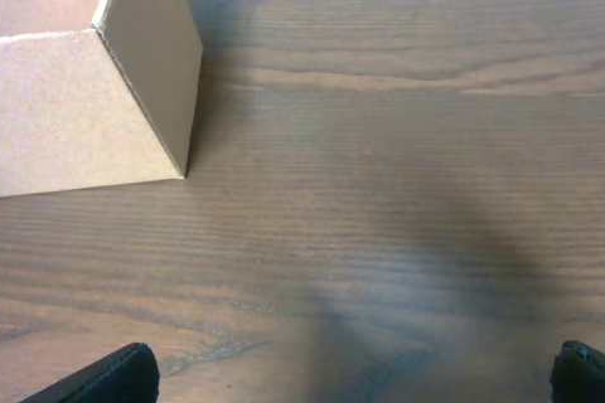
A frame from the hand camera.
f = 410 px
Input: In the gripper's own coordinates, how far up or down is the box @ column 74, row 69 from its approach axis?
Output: Up: 5.9 cm
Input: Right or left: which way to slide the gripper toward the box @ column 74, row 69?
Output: Left
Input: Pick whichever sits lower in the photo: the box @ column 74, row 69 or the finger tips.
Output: The finger tips
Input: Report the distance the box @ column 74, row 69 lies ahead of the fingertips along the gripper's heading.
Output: 11.9 cm
